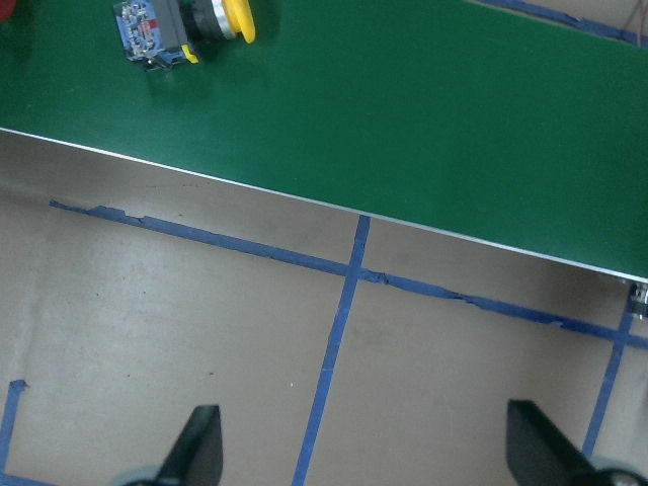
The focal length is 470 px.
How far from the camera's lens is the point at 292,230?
0.390 meters

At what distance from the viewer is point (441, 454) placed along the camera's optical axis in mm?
411

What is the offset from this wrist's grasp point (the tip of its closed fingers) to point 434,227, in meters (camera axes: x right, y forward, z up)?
(0.062, 0.157, 0.068)

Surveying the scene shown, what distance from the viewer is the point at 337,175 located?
0.314 m

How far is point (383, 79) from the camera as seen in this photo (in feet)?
1.021

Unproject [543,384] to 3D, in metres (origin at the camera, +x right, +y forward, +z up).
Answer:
(0.189, 0.409, -0.123)

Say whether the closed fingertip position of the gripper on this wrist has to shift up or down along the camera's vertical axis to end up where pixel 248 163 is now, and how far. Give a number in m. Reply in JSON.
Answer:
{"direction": "up", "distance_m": 0.110}

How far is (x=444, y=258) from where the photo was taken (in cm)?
39.6

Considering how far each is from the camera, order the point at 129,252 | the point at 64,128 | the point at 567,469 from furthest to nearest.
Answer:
the point at 129,252, the point at 64,128, the point at 567,469

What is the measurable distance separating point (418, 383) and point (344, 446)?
8.4 cm

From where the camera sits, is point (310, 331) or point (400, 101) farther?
point (310, 331)

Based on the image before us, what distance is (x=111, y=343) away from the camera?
393 mm

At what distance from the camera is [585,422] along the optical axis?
413 mm

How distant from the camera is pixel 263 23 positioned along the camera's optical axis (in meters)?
0.307

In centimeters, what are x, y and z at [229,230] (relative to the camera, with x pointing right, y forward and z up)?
(-8.0, 38.8, 1.1)

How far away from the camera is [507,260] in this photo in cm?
39.8

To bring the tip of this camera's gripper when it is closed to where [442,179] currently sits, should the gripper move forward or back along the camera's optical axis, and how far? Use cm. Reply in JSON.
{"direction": "forward", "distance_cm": 15.6}

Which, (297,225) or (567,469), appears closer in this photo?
(567,469)

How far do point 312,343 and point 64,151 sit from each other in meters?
0.256

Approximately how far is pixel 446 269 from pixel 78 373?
321 mm

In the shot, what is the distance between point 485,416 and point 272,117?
308 mm

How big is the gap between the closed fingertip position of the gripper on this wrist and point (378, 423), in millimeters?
268

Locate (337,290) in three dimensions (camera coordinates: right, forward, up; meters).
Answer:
(0.010, 0.396, -0.040)

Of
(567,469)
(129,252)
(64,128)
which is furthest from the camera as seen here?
(129,252)

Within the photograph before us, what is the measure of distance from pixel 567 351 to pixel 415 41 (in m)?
0.289

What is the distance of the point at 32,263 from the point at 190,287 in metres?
0.130

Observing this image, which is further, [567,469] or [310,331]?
[310,331]
